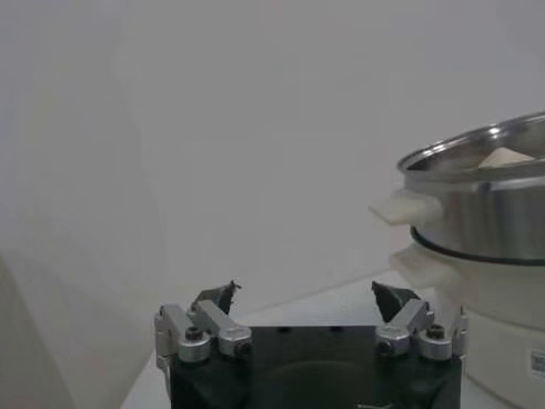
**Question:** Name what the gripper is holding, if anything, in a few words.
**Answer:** nothing

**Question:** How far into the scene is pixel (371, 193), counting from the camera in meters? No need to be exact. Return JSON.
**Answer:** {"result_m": 0.64}

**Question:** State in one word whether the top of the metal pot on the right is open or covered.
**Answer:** open

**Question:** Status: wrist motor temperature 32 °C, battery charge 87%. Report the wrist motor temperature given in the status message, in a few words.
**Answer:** 32 °C

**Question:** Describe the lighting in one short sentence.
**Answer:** The lighting is soft, even and slightly dim.

